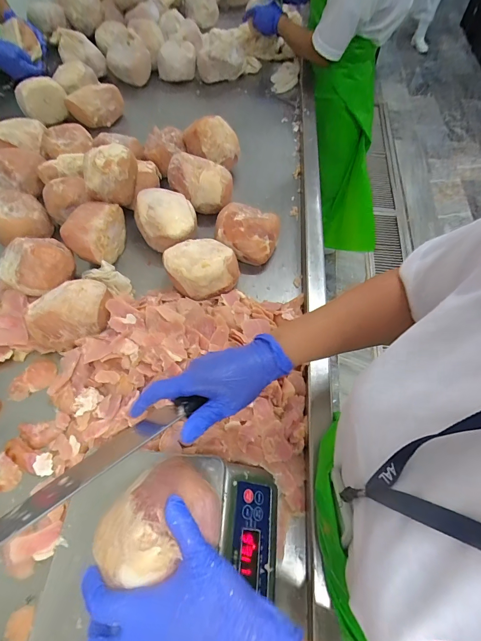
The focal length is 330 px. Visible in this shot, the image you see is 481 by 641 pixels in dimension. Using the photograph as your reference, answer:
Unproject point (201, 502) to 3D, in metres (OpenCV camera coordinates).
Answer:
(-0.038, 0.178, 0.323)

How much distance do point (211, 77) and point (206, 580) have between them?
1.469 m

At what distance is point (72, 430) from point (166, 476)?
10.85 inches

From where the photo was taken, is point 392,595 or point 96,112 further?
point 96,112

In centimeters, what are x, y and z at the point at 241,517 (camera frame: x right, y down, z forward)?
(0.1, 25.5, 42.8)

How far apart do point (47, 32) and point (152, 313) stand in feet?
4.394

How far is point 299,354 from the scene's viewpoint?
1.220 feet

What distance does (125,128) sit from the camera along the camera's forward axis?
3.613 feet

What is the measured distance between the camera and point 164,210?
0.702 m

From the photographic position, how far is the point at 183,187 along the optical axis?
0.769 metres

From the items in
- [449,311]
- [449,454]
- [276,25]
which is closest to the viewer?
[449,454]

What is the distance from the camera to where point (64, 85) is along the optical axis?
103.9cm

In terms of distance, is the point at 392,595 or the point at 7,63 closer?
the point at 392,595

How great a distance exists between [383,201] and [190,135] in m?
1.516

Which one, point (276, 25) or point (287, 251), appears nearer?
point (287, 251)

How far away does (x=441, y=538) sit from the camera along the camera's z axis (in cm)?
20.1

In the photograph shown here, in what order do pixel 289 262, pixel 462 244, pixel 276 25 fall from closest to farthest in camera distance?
1. pixel 462 244
2. pixel 289 262
3. pixel 276 25

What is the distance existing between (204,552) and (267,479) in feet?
0.698

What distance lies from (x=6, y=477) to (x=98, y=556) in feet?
1.063

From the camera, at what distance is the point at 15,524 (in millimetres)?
231

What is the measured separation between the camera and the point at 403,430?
0.804 feet

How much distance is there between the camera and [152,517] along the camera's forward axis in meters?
0.305

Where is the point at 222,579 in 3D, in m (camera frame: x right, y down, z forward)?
(-0.015, 0.212, 0.271)
